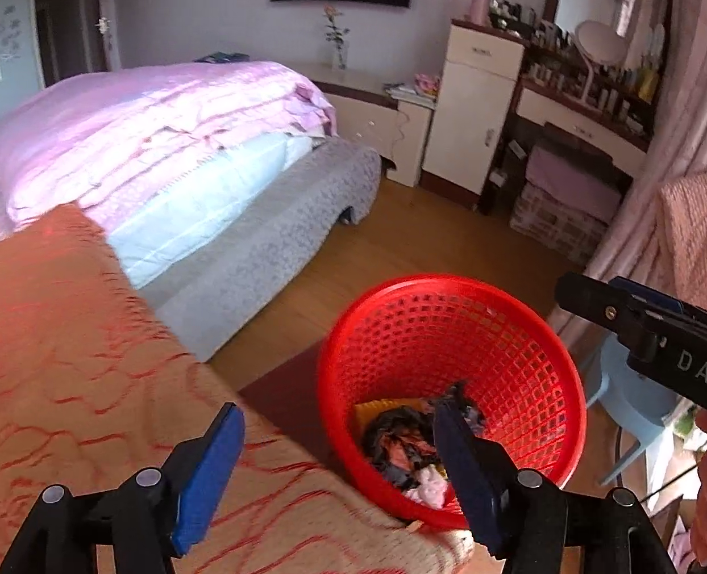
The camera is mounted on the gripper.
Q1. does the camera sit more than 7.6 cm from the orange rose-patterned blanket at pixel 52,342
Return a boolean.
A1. true

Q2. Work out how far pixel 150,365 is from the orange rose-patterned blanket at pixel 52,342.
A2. about 7.9 cm

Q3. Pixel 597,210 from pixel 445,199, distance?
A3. about 67.6 cm

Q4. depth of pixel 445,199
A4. about 148.7 cm

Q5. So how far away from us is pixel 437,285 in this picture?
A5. about 29.4 cm

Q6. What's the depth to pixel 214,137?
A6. about 68.3 cm

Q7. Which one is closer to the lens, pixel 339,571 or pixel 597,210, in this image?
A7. pixel 339,571

